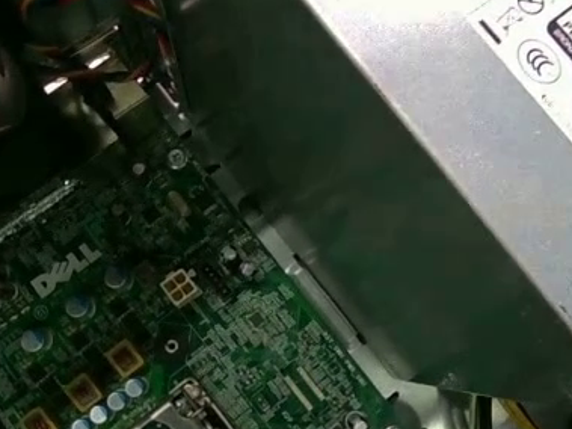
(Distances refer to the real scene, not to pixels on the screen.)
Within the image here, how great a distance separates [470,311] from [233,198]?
0.14 m

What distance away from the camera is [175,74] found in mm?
203

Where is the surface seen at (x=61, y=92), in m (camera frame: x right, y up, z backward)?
(-0.074, 0.040, -0.201)

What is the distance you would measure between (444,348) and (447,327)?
1.4 cm

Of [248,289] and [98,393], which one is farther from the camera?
[248,289]

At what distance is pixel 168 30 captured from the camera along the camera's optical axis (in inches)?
6.79

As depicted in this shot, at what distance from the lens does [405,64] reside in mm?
92

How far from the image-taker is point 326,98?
0.11 m

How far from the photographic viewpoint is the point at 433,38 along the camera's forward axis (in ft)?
0.31

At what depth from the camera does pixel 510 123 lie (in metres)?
0.09

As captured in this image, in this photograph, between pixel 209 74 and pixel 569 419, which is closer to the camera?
pixel 209 74

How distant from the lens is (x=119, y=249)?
0.22 metres

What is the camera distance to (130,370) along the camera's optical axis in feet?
0.68

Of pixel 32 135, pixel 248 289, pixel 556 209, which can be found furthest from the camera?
pixel 248 289

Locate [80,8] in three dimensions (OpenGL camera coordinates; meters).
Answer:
(-0.061, 0.061, -0.183)

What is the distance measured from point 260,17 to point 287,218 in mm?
101

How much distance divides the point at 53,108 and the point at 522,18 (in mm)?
113
